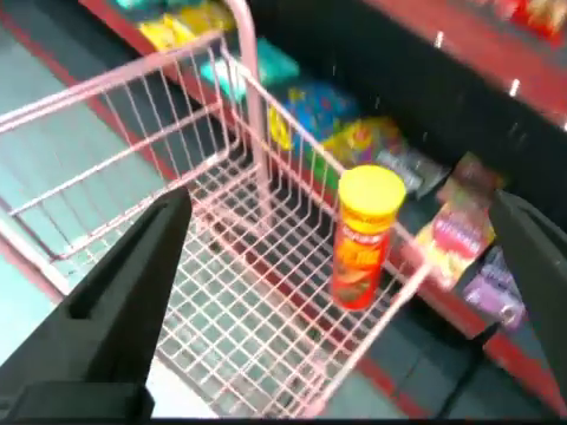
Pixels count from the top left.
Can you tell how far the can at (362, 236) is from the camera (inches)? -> 16.5
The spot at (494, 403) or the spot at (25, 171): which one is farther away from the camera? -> spot at (25, 171)
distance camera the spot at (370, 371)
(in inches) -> 38.9
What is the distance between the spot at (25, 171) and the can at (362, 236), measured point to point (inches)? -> 53.5
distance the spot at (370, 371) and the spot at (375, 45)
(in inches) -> 31.7
